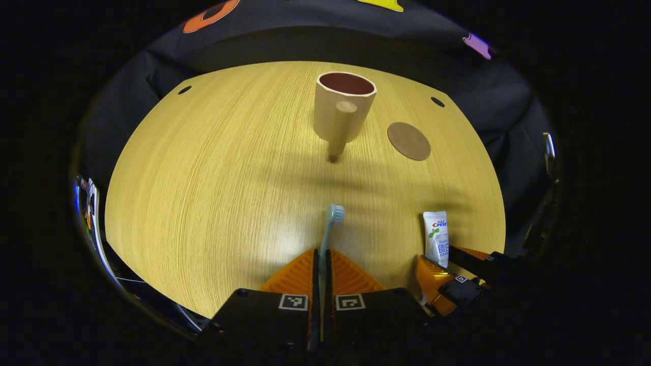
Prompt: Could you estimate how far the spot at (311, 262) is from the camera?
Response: 0.122 m from the camera.

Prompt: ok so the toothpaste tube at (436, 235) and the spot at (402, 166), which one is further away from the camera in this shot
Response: The spot at (402, 166) is further away.

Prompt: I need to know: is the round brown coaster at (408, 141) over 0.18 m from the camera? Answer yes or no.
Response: Yes.

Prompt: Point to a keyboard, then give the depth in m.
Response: I don't see any keyboard in this image.

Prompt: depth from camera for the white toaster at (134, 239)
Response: I can't tell, because I don't see any white toaster.

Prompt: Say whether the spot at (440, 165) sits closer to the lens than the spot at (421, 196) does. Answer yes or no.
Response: No.

